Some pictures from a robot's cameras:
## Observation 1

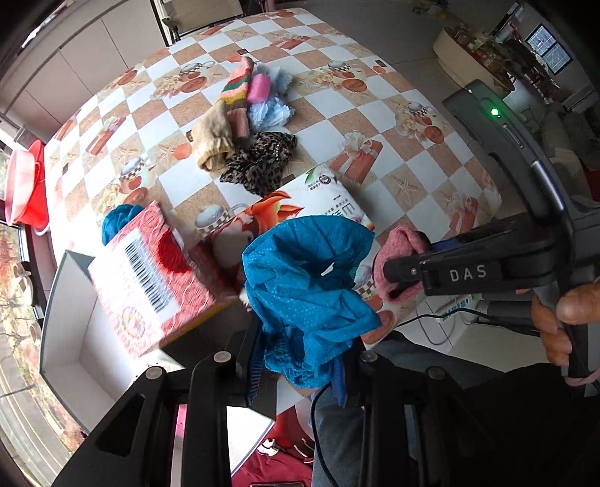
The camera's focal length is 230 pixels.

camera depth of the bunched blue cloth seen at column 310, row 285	3.2 inches.
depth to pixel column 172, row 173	11.0 inches.
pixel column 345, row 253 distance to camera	3.7 inches.
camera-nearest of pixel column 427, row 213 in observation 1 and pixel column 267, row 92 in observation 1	Pixel column 267, row 92 in observation 1.
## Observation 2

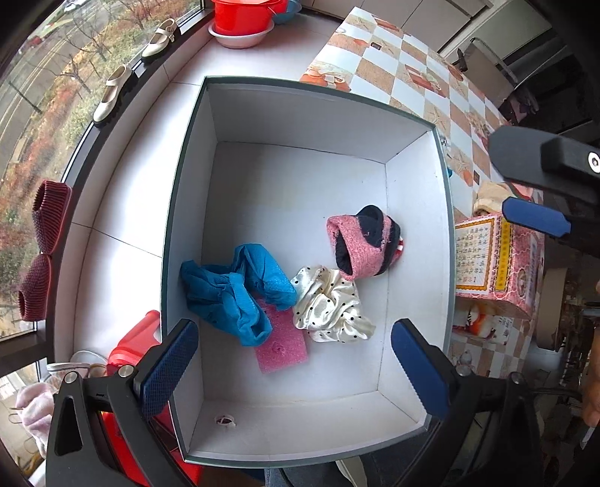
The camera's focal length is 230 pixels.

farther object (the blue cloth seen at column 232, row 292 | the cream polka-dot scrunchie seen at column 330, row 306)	The cream polka-dot scrunchie.
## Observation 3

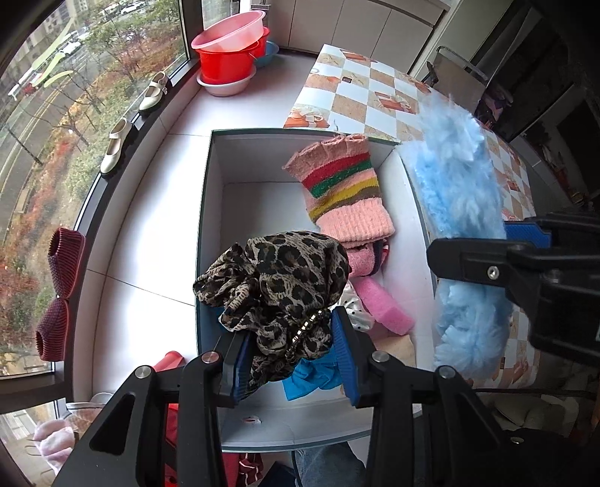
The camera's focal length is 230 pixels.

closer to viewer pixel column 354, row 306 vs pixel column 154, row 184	Pixel column 354, row 306.
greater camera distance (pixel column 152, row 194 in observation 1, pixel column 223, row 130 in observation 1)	Pixel column 152, row 194 in observation 1.
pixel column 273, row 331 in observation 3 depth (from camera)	3.6 inches.
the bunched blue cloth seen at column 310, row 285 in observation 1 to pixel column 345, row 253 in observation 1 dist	0.9 inches.
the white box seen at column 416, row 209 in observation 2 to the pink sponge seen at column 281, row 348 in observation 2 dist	7.0 inches.
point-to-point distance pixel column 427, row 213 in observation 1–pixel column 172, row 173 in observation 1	14.8 inches.
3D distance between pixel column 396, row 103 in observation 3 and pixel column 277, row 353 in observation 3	20.5 inches.
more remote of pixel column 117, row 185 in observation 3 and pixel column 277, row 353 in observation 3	Pixel column 117, row 185 in observation 3.
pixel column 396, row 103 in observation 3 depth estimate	15.0 inches.
